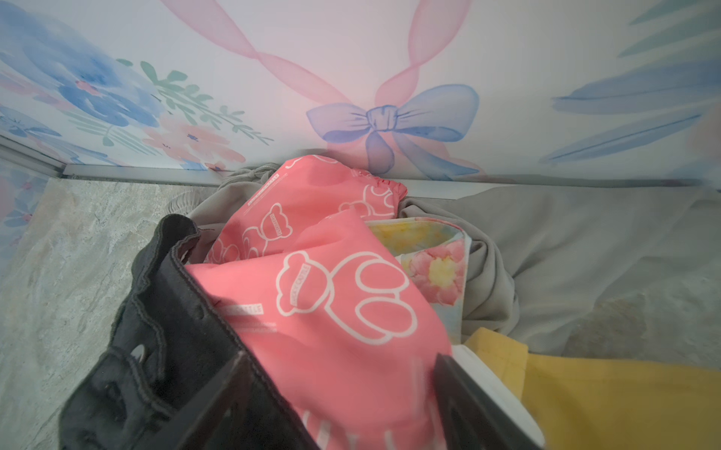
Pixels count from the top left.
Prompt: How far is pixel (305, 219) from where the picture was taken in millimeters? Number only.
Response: 227

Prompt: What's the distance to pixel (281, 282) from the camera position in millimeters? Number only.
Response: 120

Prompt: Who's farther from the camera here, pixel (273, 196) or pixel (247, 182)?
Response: pixel (247, 182)

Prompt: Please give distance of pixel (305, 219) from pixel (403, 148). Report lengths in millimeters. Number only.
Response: 116

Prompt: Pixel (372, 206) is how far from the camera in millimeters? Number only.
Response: 230

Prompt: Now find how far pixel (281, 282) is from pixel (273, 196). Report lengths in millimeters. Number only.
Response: 134

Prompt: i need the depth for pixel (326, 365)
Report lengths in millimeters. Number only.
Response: 102

